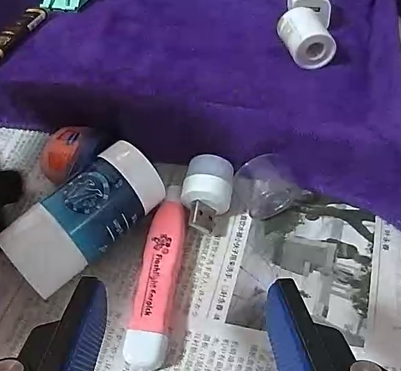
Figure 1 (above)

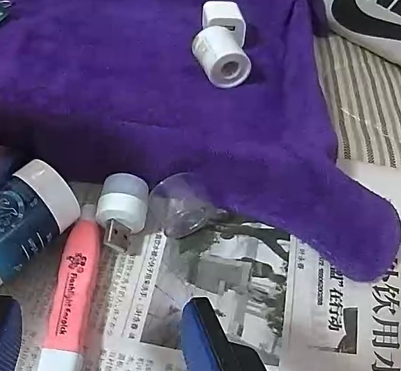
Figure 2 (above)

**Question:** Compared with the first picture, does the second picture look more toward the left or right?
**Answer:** Right

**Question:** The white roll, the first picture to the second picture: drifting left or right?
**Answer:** Left

